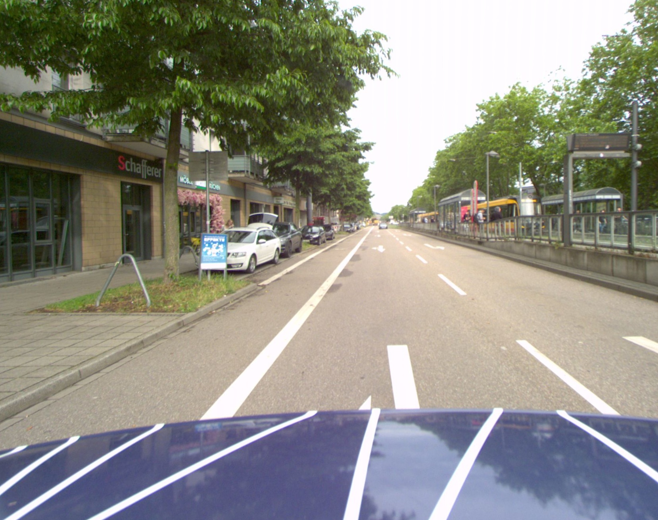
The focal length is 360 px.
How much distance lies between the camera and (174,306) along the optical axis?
7.50m

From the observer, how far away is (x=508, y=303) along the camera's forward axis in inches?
267

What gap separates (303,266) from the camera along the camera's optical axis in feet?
49.4

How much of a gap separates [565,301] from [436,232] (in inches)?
1027

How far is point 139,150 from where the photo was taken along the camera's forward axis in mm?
13406

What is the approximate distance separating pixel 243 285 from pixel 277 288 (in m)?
1.45

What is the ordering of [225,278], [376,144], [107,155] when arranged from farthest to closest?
1. [376,144]
2. [107,155]
3. [225,278]

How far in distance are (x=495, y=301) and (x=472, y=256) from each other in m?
8.64

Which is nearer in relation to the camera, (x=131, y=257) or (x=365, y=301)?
(x=365, y=301)

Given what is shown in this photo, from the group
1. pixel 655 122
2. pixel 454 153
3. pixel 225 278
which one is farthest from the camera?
pixel 454 153

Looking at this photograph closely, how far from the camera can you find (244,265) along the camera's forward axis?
38.8 ft

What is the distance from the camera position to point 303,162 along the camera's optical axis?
25.1 meters

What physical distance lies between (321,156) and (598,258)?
15.5 meters

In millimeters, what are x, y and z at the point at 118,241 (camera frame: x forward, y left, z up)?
(13559, 7106, 709)

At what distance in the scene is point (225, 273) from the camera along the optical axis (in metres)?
11.5

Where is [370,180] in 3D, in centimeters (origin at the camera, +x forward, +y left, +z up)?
(5149, -623, 1161)

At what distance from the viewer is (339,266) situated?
1426cm

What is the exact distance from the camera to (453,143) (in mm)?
55119

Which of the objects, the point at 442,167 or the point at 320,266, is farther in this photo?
the point at 442,167

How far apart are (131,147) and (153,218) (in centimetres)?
334

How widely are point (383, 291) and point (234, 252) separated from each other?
5346 millimetres

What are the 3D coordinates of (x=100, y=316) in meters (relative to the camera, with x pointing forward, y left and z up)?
(7.18, 3.99, -0.98)

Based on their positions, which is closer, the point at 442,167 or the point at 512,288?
the point at 512,288
